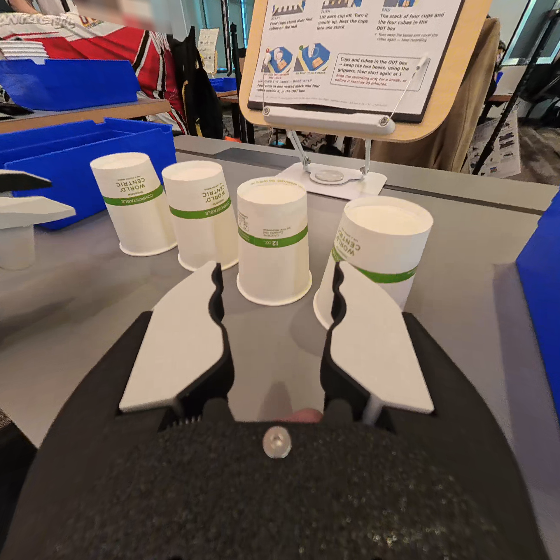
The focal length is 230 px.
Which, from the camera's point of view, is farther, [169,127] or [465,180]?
[465,180]

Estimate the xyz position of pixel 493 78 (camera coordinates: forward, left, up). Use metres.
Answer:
(1.405, -1.279, 1.202)

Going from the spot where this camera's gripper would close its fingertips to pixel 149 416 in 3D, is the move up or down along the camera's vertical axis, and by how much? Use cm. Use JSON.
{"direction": "down", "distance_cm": 4.3}

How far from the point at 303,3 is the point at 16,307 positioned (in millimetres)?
566

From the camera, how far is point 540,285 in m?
0.235

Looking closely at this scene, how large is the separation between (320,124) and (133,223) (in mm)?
311

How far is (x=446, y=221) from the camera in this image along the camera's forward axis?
1.264ft

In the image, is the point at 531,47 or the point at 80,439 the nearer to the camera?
the point at 80,439

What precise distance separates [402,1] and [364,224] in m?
0.382

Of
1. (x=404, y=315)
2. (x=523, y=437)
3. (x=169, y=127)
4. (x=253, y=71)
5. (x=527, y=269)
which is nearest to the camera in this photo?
(x=404, y=315)

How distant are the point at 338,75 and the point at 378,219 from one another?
32.3 centimetres

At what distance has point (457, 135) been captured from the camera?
1.273 meters

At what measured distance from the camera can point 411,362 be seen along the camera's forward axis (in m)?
0.071

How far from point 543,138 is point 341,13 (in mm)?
5607

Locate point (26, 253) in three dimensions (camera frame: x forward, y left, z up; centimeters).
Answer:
(19.9, 21.5, 2.2)

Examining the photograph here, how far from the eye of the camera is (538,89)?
3888mm

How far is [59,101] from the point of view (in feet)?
2.031

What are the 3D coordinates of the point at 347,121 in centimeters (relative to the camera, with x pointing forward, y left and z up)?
(34.5, -9.9, 23.3)

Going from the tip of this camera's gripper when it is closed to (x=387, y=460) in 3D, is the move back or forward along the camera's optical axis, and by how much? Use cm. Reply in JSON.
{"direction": "back", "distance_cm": 9.7}

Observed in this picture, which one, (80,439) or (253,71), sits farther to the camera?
(253,71)

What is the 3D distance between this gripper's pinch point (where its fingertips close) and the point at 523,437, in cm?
20.7

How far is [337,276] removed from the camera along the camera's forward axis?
0.394ft

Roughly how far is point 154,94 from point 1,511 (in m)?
1.463

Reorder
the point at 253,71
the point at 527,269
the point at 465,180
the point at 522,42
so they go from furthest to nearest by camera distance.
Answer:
the point at 522,42, the point at 465,180, the point at 253,71, the point at 527,269

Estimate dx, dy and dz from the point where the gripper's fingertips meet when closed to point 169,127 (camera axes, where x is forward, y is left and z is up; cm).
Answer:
(33.2, 22.2, 29.8)

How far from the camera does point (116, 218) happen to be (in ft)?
0.959

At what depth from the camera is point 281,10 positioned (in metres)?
0.377
